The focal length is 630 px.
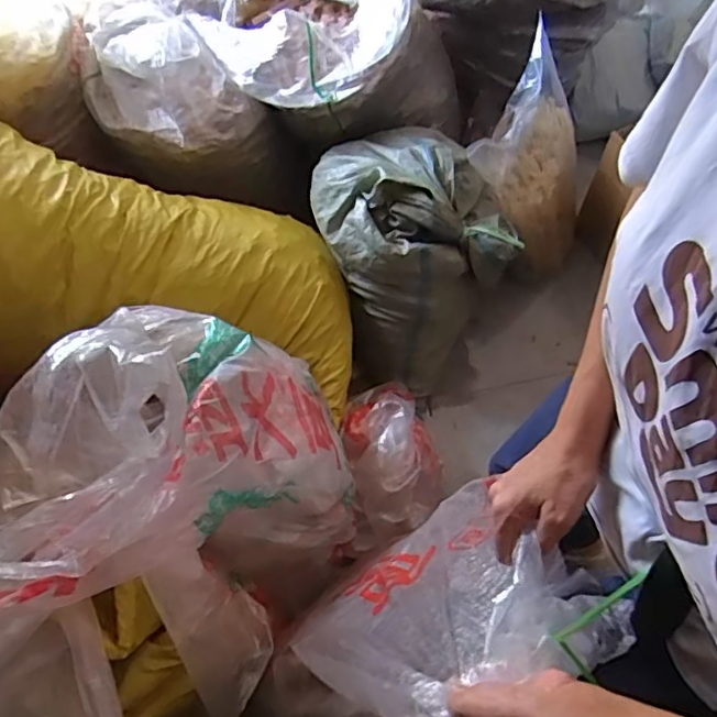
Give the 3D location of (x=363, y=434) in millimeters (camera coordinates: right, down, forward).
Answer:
(10, 147, 1221)

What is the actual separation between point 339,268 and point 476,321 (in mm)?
441

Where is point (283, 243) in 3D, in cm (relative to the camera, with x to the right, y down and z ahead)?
(-14.4, -22.0, 121.6)

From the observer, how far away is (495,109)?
1.609 metres

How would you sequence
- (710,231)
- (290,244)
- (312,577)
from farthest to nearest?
(290,244)
(312,577)
(710,231)

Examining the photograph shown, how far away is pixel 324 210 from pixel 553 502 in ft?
2.868

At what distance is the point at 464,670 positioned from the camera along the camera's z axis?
0.477 meters

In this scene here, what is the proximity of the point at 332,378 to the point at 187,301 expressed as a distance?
0.305 m

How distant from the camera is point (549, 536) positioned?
0.462m

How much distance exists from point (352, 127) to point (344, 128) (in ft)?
0.055

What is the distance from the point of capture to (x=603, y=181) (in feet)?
4.822

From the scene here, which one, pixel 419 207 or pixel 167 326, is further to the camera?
pixel 419 207

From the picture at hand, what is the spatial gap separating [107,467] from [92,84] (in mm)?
857

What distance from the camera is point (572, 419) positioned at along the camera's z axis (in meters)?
0.470

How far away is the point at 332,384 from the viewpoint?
1217 millimetres

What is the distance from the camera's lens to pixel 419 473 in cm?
118.5

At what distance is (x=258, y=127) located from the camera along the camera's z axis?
129.9cm

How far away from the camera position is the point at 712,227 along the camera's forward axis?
25.6cm

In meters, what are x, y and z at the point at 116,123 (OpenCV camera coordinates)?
(-0.483, -0.467, 1.264)

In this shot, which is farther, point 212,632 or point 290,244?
point 290,244

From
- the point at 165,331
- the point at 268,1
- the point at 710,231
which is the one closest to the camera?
the point at 710,231

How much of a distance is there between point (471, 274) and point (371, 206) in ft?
0.860
